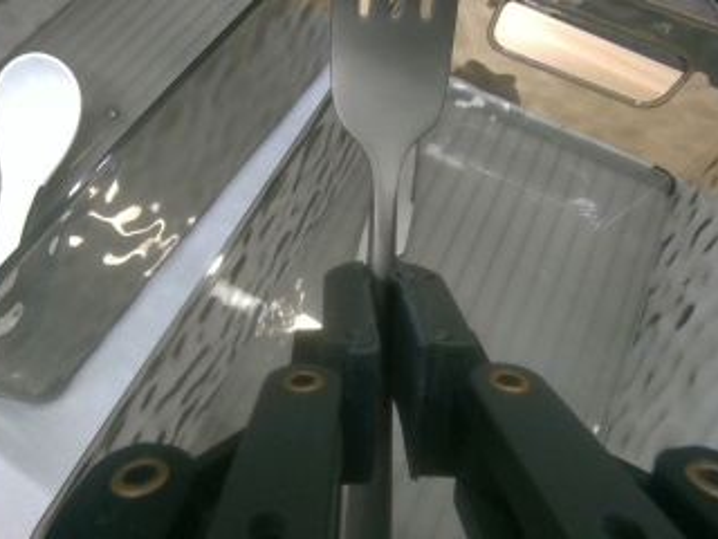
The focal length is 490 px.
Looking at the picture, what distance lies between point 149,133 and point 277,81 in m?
0.082

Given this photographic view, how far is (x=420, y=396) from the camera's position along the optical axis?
0.075 meters

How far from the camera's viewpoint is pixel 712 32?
19.3 centimetres

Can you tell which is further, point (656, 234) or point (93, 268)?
point (656, 234)

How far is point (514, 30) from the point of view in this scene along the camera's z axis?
0.751ft

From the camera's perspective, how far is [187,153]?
189mm

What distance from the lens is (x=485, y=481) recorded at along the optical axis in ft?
0.214

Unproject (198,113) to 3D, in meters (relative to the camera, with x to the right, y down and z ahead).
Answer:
(-0.061, -0.059, 0.183)

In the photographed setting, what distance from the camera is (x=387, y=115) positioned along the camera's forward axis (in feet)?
0.364

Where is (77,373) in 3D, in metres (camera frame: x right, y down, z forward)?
(-0.118, 0.044, 0.198)

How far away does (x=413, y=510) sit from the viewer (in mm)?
189

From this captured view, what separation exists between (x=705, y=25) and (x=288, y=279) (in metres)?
0.193

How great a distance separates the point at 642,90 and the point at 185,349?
223mm

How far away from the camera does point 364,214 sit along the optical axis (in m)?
0.236

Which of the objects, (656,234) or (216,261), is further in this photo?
(656,234)

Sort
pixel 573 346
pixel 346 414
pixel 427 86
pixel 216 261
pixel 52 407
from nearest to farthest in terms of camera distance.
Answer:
pixel 346 414 < pixel 427 86 < pixel 216 261 < pixel 52 407 < pixel 573 346

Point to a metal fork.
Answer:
(389, 90)

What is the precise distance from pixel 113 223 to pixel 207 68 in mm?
65
